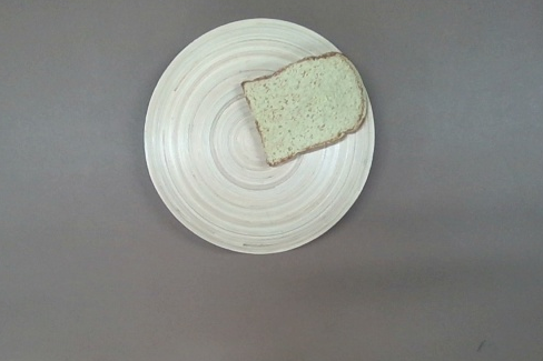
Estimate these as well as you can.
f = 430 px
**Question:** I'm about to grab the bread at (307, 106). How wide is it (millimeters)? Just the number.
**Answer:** 143

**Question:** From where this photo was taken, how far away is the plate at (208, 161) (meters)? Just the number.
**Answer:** 0.603

